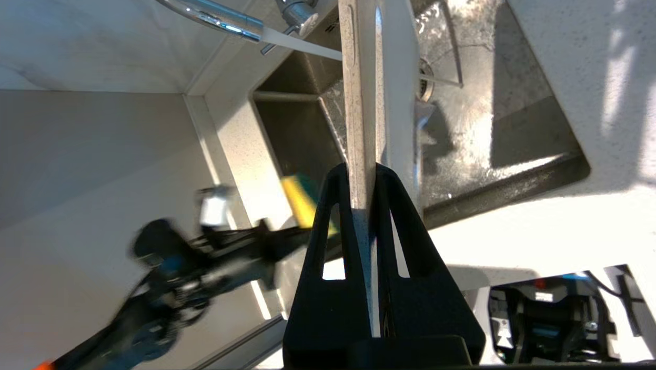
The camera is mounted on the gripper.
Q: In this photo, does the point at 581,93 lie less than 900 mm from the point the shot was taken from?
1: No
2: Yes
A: 2
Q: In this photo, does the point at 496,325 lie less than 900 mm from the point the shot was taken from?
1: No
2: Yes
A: 1
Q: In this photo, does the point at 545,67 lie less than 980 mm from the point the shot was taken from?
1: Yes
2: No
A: 1
